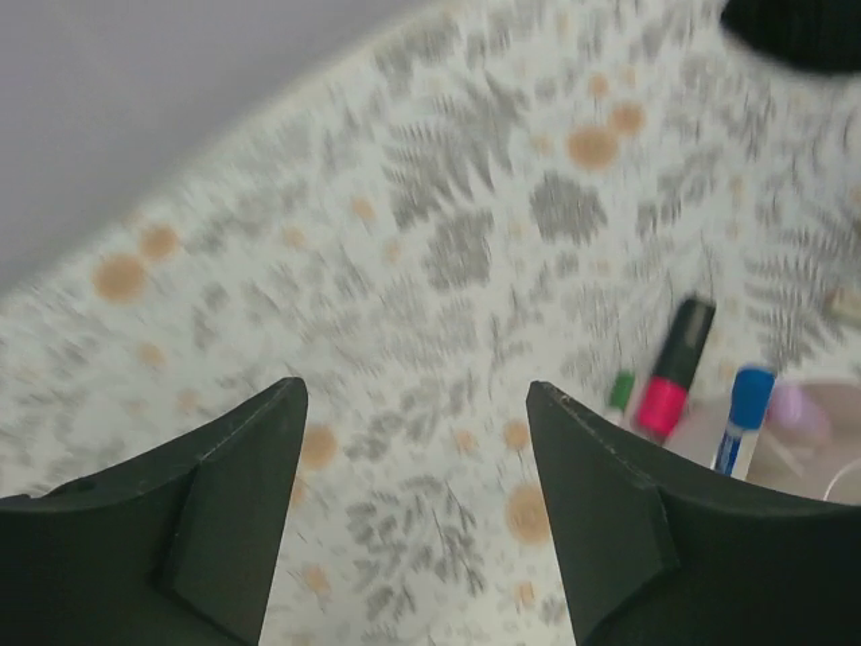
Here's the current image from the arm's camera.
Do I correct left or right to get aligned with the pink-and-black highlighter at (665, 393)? Right
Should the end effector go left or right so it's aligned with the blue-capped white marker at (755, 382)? Right
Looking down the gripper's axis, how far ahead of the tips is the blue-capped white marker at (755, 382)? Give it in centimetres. 7.0 cm
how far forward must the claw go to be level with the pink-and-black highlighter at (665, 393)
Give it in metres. 0.112 m
